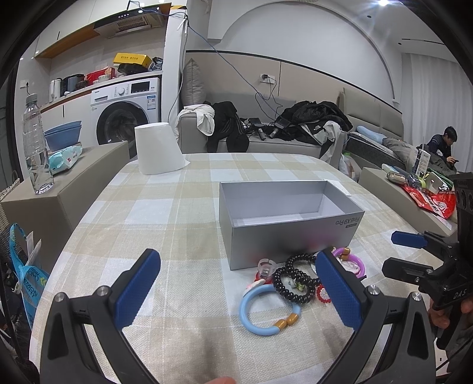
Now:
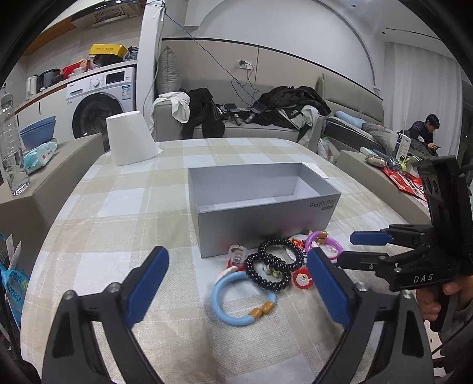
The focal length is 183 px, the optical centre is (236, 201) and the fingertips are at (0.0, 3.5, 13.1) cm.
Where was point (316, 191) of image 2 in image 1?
[341, 209]
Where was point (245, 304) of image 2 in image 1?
[271, 315]
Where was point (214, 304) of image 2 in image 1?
[241, 315]
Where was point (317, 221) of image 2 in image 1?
[341, 238]
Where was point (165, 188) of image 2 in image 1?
[193, 200]
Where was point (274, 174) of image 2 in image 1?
[300, 191]
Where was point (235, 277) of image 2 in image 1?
[262, 290]
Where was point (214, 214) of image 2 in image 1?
[246, 229]
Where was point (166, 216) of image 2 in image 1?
[195, 228]
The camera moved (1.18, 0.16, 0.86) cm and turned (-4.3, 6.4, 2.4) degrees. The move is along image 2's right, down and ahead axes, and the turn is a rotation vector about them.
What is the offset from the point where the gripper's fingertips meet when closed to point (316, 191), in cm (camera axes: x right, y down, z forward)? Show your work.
In image 1: (341, 209)
Lens distortion: too large to triangulate
Estimated depth ≈ 25.5 cm
Right of the camera ≈ 12.0 cm
Down from the camera ≈ -1.5 cm
Offset = (right, down, depth) - fingertips = (12.0, -1.5, 25.5) - (0.0, 3.5, 13.1) = (12.0, -5.0, 12.4) cm
Between the fingers? no
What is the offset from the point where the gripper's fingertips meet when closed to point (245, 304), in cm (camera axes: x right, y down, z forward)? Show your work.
In image 1: (271, 315)
Lens distortion: too large to triangulate
Estimated depth ≈ 14.9 cm
Right of the camera ≈ 0.8 cm
Down from the camera ≈ 9.5 cm
Offset = (right, down, depth) - fingertips = (0.8, 9.5, 14.9) - (0.0, 3.5, 13.1) = (0.8, 6.0, 1.8) cm
Between the fingers? no
